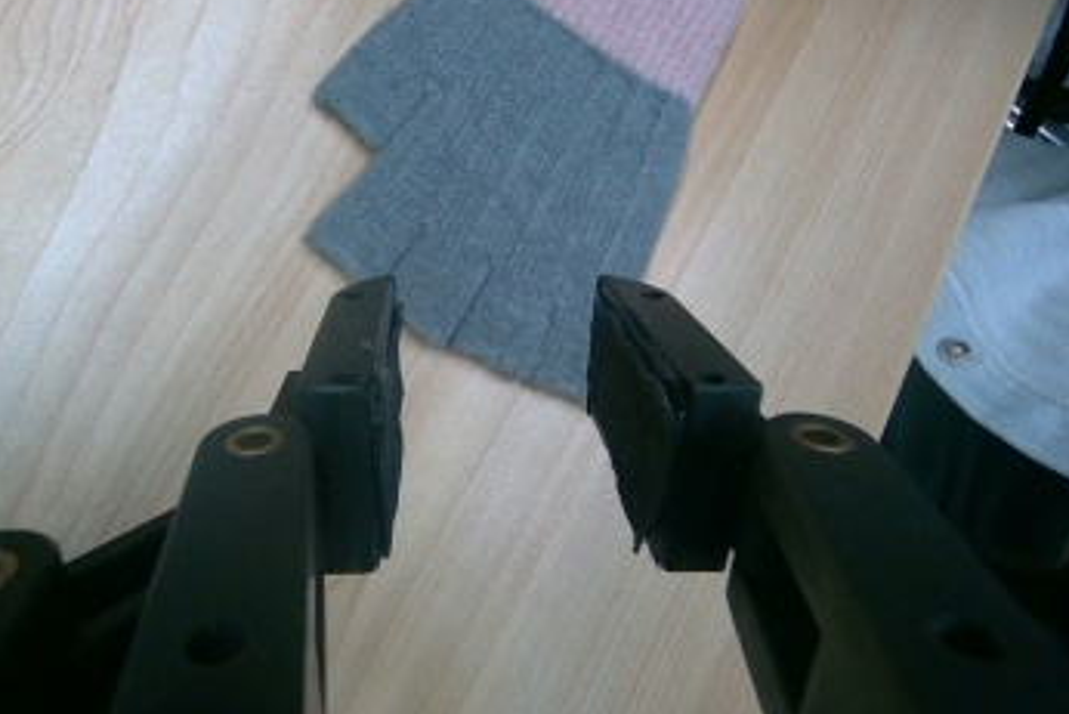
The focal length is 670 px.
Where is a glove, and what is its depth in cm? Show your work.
Pixel: (517, 91)
Opposite edges: (334, 71), (671, 193)
Apparent size = sqrt((671 - 334)^2 + (193 - 71)^2) = 358 px
Actual size ≈ 10.8 cm
Distance from the camera = focal length * actual size / apparent size = 670 * 10.8 / 358 = 20.2 cm
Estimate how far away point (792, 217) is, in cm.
22.0
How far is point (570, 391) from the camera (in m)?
0.193
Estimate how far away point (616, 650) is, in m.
0.188
